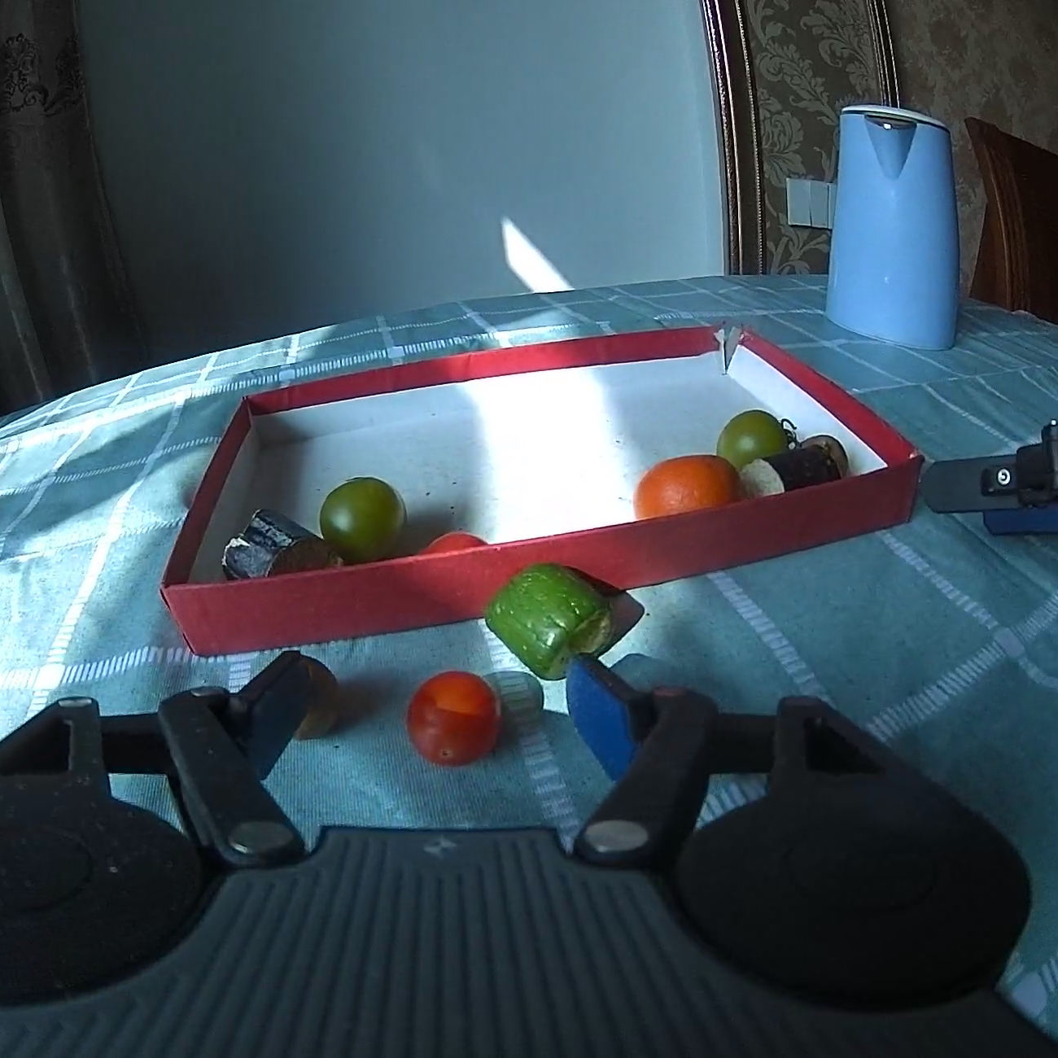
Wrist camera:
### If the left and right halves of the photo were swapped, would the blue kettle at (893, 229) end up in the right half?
no

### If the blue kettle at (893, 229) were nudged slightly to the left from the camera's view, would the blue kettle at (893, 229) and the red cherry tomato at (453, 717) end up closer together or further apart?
closer together

